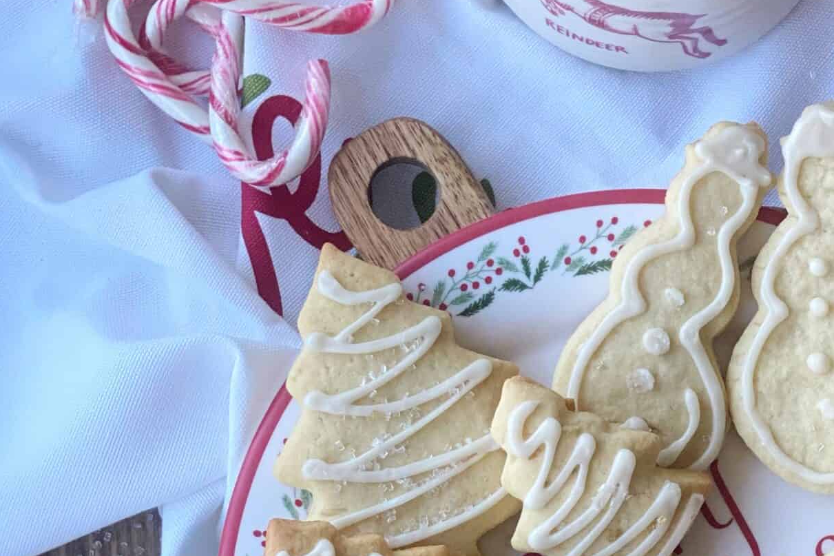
<question>Looking at this photo, what's the depth of the spot at pixel (381, 41)?</question>
<answer>Measured from the camera, the spot at pixel (381, 41) is 565 mm away.</answer>
<question>The spot at pixel (651, 286) — depth?</question>
<answer>Seen from the camera, the spot at pixel (651, 286) lies at a depth of 525 mm.</answer>
<question>How far is the snowman cookie at (819, 319) from where the picture was taken?</question>
<answer>From the lens, the snowman cookie at (819, 319) is about 527 mm away.</answer>
<question>Estimate how far from the lens the spot at pixel (193, 427) is.</question>
<answer>Looking through the camera, the spot at pixel (193, 427) is about 562 mm away.</answer>
<question>Please report the distance between the lens and the spot at pixel (618, 128).</question>
<answer>The camera is separated from the spot at pixel (618, 128) by 563 mm.</answer>
<question>How far from the snowman cookie at (819, 319) is the spot at pixel (618, 128)?</question>
<answer>The distance of the spot at pixel (618, 128) from the snowman cookie at (819, 319) is about 79 mm.</answer>
<question>distance the spot at pixel (193, 427) and the spot at pixel (381, 41)</question>
<answer>The actual distance between the spot at pixel (193, 427) and the spot at pixel (381, 41) is close to 112 mm.</answer>
